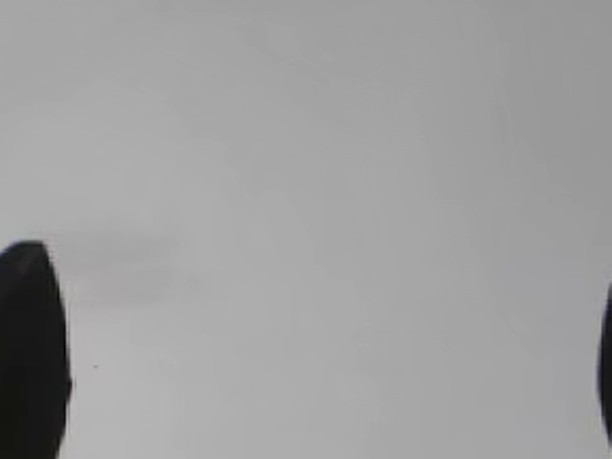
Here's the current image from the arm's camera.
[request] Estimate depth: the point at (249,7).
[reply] 43.5 cm.
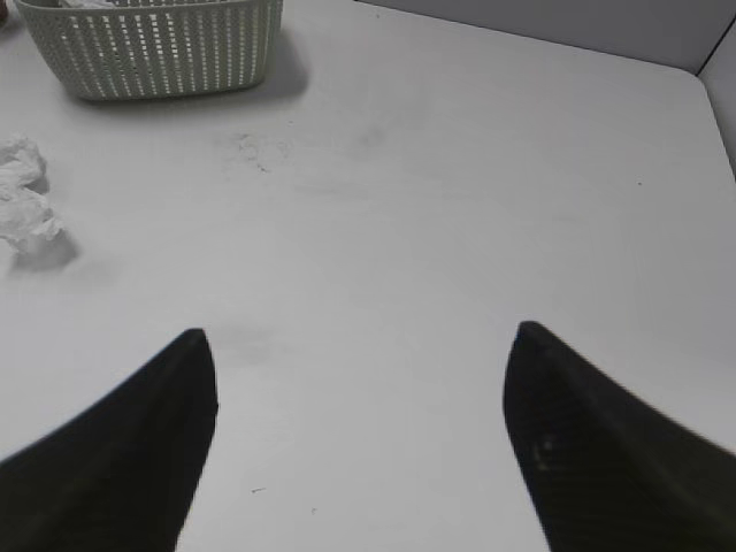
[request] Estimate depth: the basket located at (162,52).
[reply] 44.8 cm.
